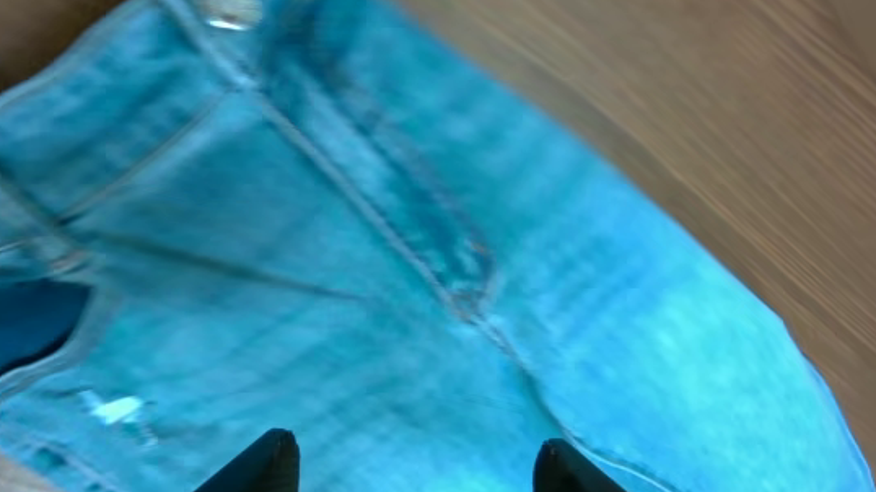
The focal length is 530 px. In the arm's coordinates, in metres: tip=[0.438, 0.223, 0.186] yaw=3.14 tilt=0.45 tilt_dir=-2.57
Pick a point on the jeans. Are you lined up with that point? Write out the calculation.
Jeans: at (264, 228)
Spot straight below the gripper: (278, 264)
Offset right in the image ≈ -0.006 m
Offset up in the image ≈ 0.017 m
Image right, in the arm's axes = (cos(yaw), sin(yaw)) = (cos(3.14), sin(3.14)) = (-1.000, 0.002)
Image up, in the arm's axes = (-sin(yaw), cos(yaw)) = (-0.002, -1.000)
Move = offset right * image right + offset up * image up = -0.006 * (-1.000, 0.002) + 0.017 * (-0.002, -1.000) = (0.006, -0.017) m
Target = tip + move = (0.438, 0.223) + (0.006, -0.017) = (0.444, 0.206) m
Distance to move = sqrt(0.006^2 + (-0.017)^2) = 0.018 m
Lined up (within 0.02 m)? 0.018 < 0.02, so yes
